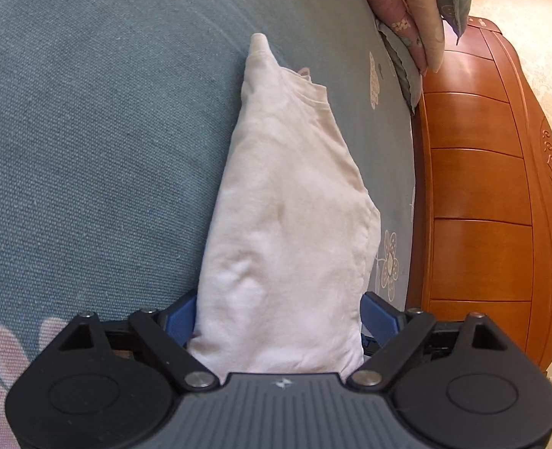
* **the bed at (95,123) compared to the shirt at (286,214), nearer:** The bed
* **the shirt at (286,214) → the bed at (95,123) length:** 124 mm
* **3D dist the spot at pixel (111,93) to the spot at pixel (430,107):** 1113 mm
